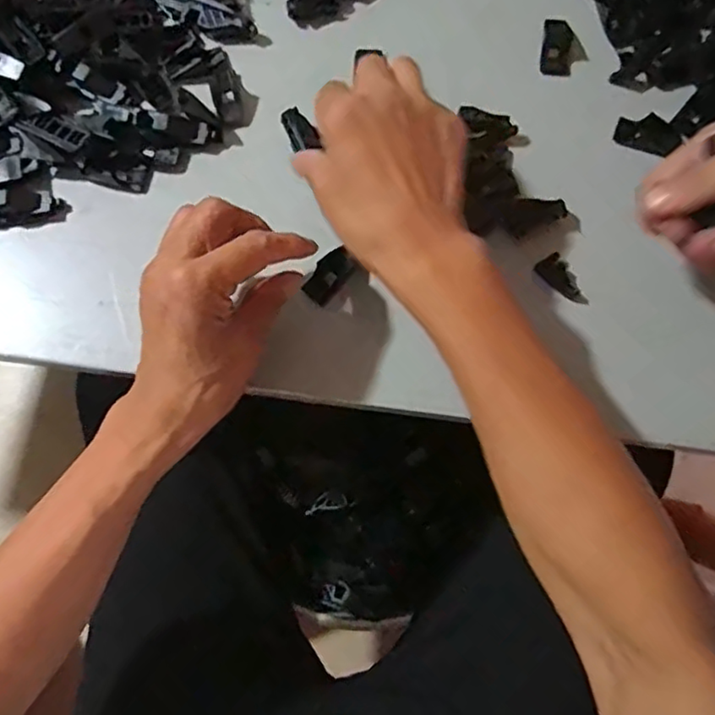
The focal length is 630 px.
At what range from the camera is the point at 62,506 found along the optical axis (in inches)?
12.76

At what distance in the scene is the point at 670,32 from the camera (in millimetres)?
418

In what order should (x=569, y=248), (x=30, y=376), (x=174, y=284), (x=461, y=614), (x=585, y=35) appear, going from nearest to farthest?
(x=174, y=284) < (x=569, y=248) < (x=585, y=35) < (x=461, y=614) < (x=30, y=376)

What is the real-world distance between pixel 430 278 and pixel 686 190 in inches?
5.29

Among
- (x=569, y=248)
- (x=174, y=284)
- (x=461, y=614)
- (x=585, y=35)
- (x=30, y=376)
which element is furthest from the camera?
(x=30, y=376)

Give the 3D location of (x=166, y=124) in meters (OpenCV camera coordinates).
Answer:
(-0.123, -0.150, 0.403)

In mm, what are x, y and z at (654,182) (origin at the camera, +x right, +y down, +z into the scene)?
(154, -90, 324)

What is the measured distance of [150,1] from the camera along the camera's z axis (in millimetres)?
436

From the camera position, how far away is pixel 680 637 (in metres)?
0.25

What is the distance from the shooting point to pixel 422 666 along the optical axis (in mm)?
465

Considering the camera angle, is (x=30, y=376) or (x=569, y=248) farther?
(x=30, y=376)

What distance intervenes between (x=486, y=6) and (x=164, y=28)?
226 millimetres

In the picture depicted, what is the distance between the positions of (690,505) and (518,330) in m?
0.72

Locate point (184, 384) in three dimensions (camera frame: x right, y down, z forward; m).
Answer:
(-0.085, 0.014, 0.309)

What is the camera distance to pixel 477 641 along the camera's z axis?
1.497ft

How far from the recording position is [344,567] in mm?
555

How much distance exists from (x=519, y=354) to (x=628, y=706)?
0.508 feet

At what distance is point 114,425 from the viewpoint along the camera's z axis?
1.062 ft

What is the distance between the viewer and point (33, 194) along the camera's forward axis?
1.311 ft

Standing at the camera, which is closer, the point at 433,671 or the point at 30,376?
the point at 433,671

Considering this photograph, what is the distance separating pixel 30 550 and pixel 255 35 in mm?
356

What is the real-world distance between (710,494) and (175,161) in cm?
83.2

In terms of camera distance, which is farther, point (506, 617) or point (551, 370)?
point (506, 617)
